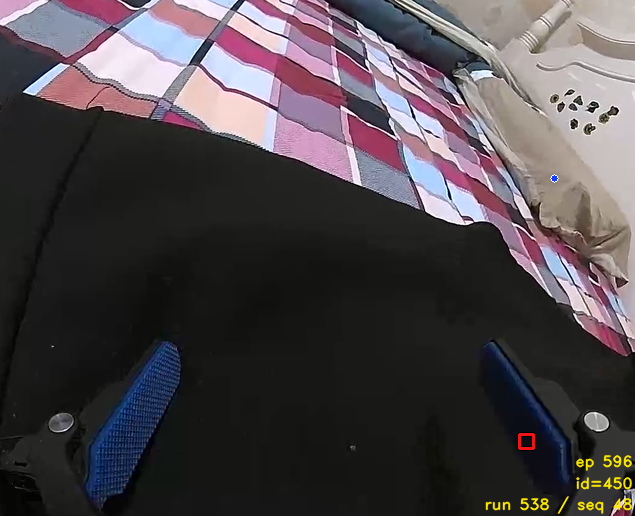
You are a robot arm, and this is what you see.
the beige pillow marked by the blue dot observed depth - 0.515 m
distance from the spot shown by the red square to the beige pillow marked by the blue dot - 0.584 m
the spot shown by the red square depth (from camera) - 0.071 m
